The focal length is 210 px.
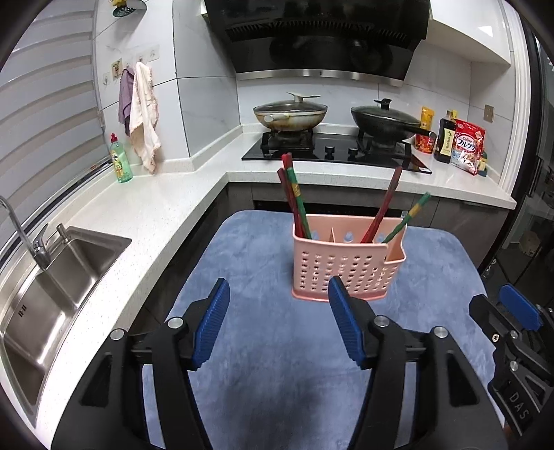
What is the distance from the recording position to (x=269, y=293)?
1.259 feet

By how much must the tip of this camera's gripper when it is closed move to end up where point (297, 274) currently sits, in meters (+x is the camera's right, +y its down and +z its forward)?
(0.033, 0.046, 0.210)

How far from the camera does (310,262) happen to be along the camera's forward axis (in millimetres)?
313

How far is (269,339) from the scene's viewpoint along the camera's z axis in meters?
0.311

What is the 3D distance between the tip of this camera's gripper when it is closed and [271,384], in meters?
0.232

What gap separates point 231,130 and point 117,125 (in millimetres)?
600

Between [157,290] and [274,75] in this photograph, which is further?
[274,75]

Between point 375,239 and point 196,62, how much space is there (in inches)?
33.71

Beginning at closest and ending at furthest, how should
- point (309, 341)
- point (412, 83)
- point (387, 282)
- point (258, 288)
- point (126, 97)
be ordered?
point (309, 341)
point (387, 282)
point (258, 288)
point (126, 97)
point (412, 83)

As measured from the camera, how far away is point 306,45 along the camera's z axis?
28.44 inches

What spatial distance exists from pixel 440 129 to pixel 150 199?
4.156ft

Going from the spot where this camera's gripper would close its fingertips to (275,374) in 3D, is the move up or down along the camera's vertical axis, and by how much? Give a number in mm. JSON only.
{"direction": "down", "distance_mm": 190}

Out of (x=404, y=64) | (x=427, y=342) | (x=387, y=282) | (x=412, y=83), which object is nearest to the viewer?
(x=427, y=342)

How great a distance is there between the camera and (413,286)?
14.50 inches

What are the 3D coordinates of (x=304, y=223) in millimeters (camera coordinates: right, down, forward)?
(39, -2, 305)

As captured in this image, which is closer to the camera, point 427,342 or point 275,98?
point 427,342

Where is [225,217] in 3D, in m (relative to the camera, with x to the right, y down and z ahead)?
(-0.188, -0.025, 0.747)

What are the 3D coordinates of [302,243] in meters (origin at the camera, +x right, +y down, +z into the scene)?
(0.035, 0.027, 0.292)

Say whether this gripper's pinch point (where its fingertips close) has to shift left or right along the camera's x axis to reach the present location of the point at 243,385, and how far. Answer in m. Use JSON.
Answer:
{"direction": "left", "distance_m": 0.050}

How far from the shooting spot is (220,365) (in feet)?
0.888

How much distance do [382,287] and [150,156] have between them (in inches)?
32.68

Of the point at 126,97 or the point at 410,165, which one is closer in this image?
the point at 126,97

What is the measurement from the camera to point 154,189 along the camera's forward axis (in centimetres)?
64.9

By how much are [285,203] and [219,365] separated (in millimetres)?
590

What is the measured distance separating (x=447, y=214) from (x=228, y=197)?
0.877 m

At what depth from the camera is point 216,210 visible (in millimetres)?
669

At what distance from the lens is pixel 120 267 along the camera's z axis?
359 millimetres
